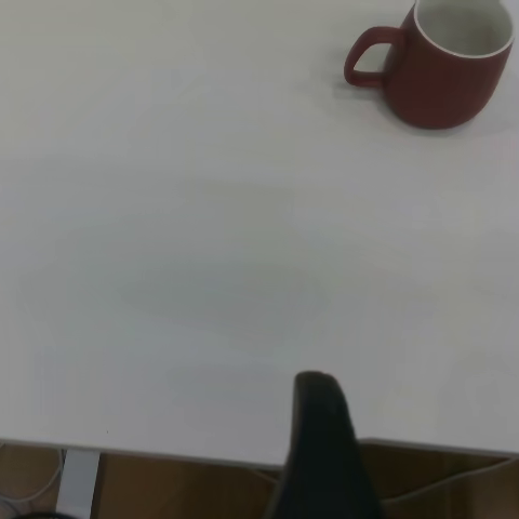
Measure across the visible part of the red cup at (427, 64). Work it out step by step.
Real size ≈ 12.1 cm
Endpoints: (345, 64), (505, 64)
Size in pixels = 505 - 345 = 160 px
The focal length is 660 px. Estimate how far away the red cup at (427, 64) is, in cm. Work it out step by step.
Depth = focal length · real size / size in pixels = 660 · 12.1 / 160 = 49.9 cm
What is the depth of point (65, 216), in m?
0.512
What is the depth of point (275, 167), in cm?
53.7
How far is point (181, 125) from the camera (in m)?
0.551
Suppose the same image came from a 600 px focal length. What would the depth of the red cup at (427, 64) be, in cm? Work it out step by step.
Depth = focal length · real size / size in pixels = 600 · 12.1 / 160 = 45.4 cm
